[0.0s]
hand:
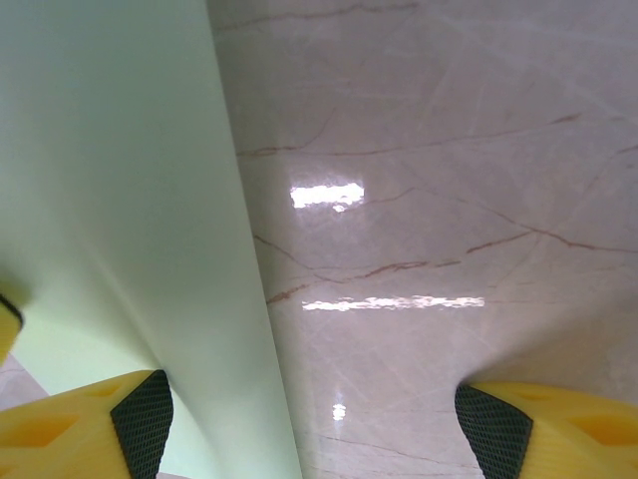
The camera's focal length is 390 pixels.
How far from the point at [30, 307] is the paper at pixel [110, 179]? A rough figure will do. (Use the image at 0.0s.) 2 inches.
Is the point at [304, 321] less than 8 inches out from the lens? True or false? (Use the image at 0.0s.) True.
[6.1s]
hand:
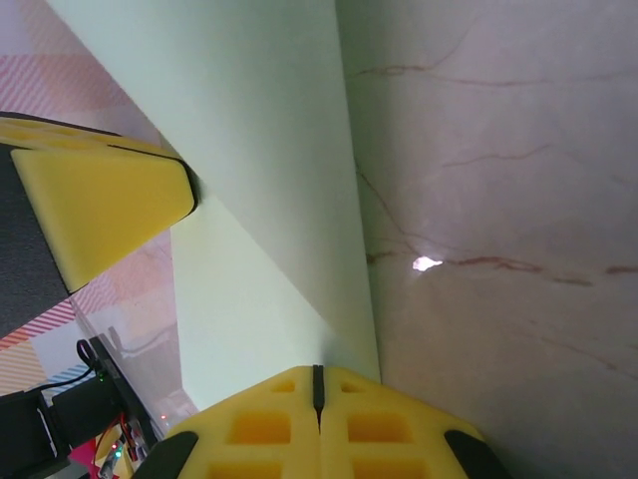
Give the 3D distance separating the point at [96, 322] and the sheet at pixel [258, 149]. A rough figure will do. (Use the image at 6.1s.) 18 inches.
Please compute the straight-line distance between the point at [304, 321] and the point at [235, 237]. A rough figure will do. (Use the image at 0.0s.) 1 inch.
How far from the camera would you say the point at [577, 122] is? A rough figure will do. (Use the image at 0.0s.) 2 inches.
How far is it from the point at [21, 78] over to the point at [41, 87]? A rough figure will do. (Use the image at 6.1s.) 3 inches.
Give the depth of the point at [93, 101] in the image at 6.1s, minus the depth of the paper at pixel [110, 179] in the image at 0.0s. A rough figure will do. 4 inches.
